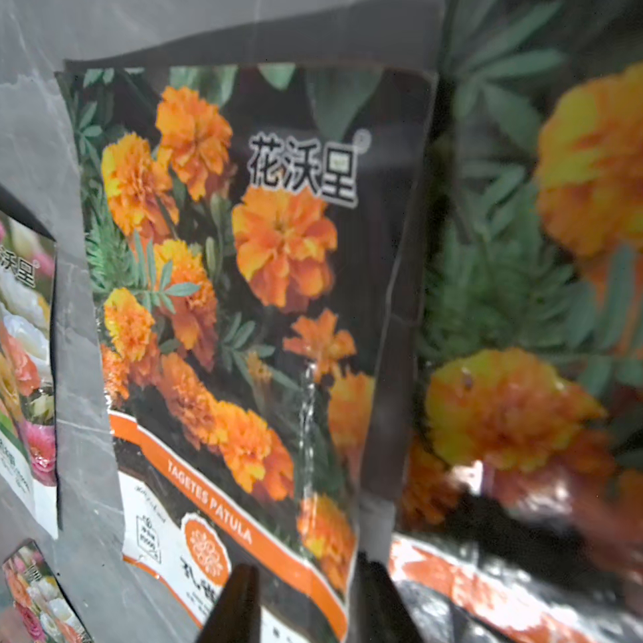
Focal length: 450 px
Aiming the tool tip at the marigold packets at 229,305 without moving forward requires 19 millimeters left and 46 millimeters up.
The range from the camera to the marigold packets at 229,305 is 108 millimeters.
